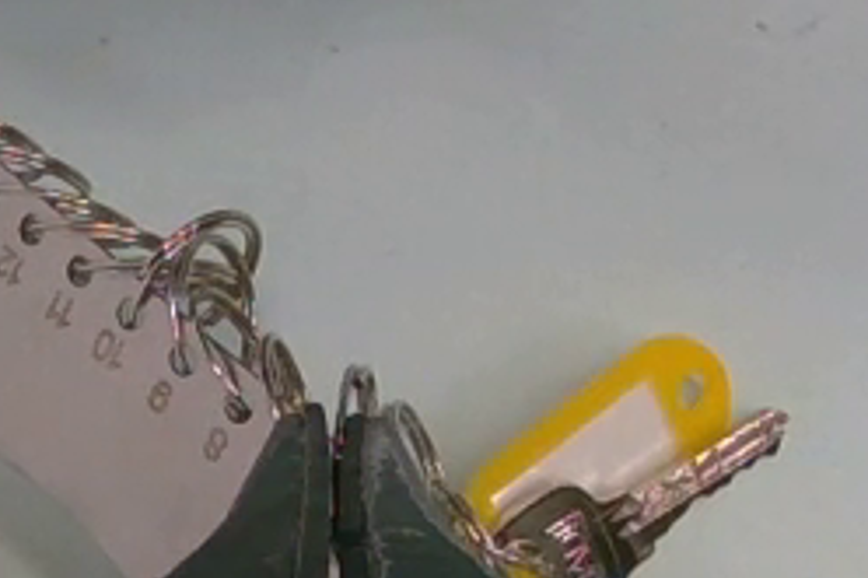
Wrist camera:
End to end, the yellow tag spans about 0.042 m.
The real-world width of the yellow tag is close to 0.016 m.
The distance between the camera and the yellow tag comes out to 0.201 m.
